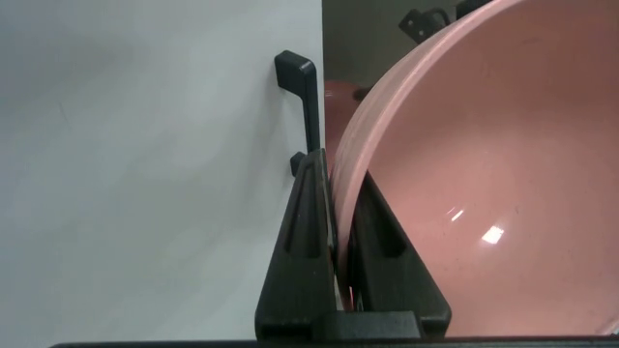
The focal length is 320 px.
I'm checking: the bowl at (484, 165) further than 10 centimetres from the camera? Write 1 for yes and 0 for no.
1
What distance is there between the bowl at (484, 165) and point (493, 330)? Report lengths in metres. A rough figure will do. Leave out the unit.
0.07
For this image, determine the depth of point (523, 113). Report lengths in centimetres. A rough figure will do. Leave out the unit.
13
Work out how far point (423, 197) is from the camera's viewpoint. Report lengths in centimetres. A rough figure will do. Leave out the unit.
14
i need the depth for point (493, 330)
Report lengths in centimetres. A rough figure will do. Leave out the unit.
14
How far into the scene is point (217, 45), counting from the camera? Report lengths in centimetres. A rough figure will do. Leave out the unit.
12
